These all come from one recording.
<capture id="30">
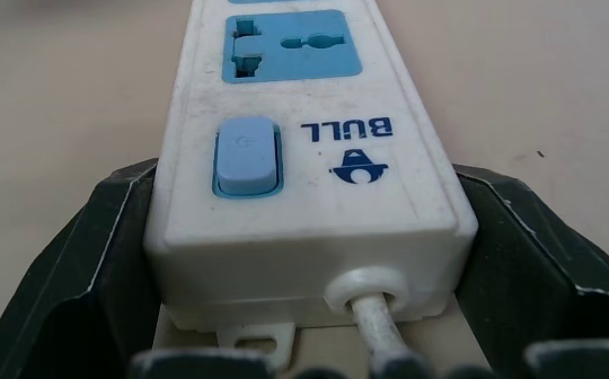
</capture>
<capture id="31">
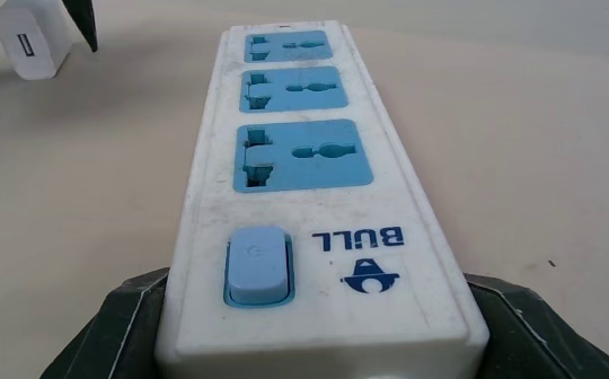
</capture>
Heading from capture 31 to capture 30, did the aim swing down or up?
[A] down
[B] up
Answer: A
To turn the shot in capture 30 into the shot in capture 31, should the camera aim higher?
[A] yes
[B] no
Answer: A
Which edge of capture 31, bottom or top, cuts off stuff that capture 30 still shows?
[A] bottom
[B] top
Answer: A
